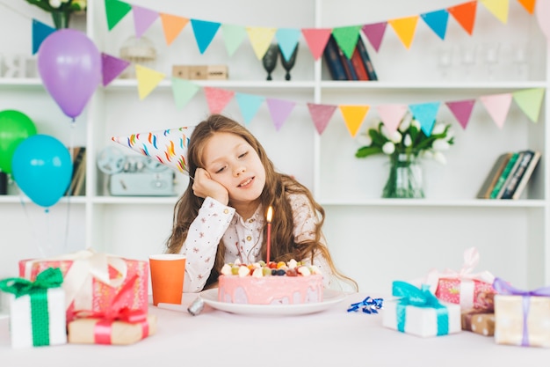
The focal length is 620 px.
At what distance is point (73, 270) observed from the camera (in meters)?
0.83

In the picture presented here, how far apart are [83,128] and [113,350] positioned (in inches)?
96.6

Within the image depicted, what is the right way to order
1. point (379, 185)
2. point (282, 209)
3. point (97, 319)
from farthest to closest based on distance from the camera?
point (379, 185)
point (282, 209)
point (97, 319)

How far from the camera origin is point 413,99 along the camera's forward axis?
3020mm

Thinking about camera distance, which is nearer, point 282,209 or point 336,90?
point 282,209

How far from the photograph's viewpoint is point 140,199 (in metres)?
2.79

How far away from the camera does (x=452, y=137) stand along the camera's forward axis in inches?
114

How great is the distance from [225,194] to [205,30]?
145cm

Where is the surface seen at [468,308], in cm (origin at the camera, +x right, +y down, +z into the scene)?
(29, 19, 92)

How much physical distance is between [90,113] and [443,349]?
2.34 metres

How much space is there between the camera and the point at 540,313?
784 millimetres

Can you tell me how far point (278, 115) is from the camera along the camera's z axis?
286 centimetres

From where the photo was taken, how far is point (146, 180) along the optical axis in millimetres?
2834

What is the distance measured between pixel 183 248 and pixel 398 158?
1620 mm

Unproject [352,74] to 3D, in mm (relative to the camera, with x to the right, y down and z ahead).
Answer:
(355, -497, 2809)

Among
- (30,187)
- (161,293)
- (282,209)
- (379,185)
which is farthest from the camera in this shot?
(379,185)

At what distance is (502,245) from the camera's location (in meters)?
3.03

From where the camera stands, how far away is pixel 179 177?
3025 mm

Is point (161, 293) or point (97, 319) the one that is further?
point (161, 293)

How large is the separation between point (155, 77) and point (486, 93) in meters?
1.56

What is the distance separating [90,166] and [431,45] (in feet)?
5.67

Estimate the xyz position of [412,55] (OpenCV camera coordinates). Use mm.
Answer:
(677, -627, 3033)

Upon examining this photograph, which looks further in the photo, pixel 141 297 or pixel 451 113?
pixel 451 113
